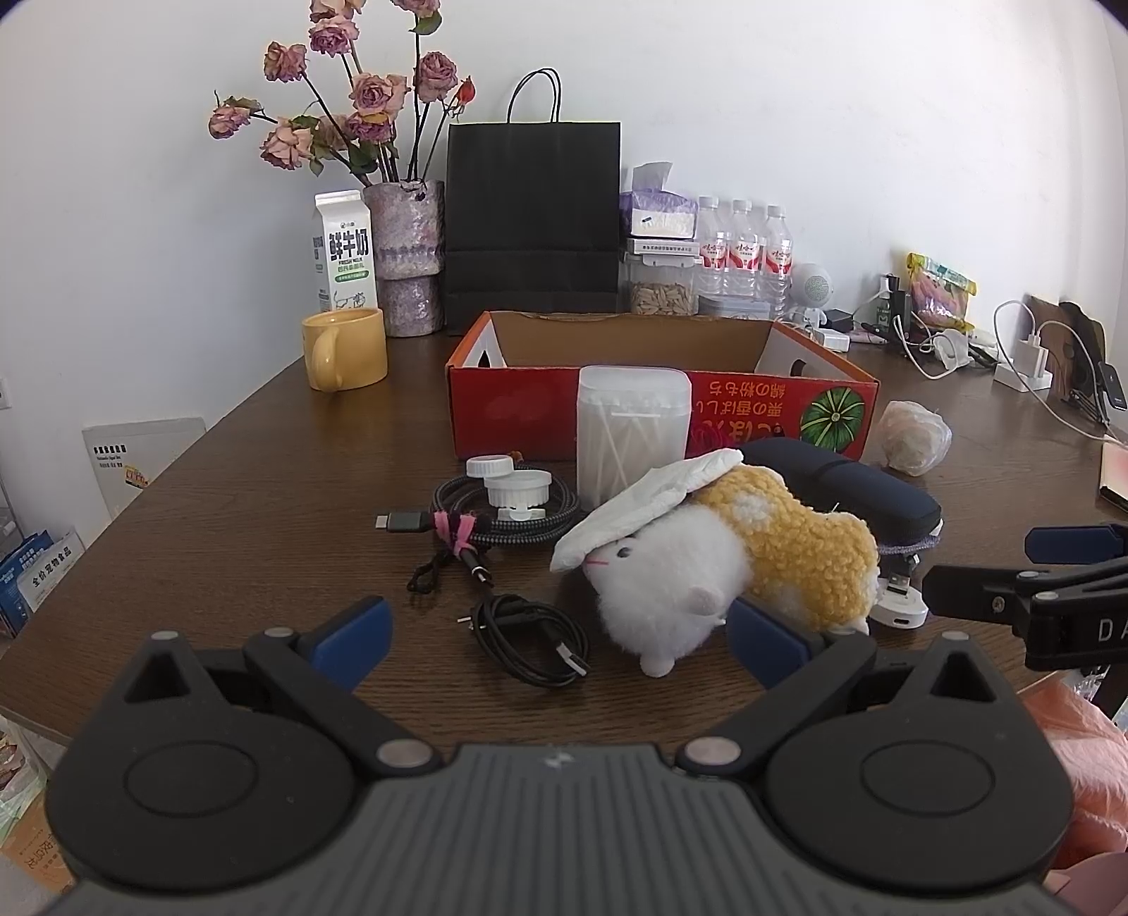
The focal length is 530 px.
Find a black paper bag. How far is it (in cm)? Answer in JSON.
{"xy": [533, 212], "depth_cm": 69.5}
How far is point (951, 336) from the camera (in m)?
0.718
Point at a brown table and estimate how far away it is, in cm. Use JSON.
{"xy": [247, 508], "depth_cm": 32.3}
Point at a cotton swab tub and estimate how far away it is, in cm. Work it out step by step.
Location: (632, 437)
Endpoints: (576, 437), (687, 437)
Size in pixels = 687 - 576 = 111 px
True size ~ 6.4 cm
Depth = focal length * true size / size in pixels = 530 * 6.4 / 111 = 30.6 cm
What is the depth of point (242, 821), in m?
0.040
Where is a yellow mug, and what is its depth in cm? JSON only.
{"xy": [344, 349], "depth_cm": 51.6}
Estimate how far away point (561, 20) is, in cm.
63.0
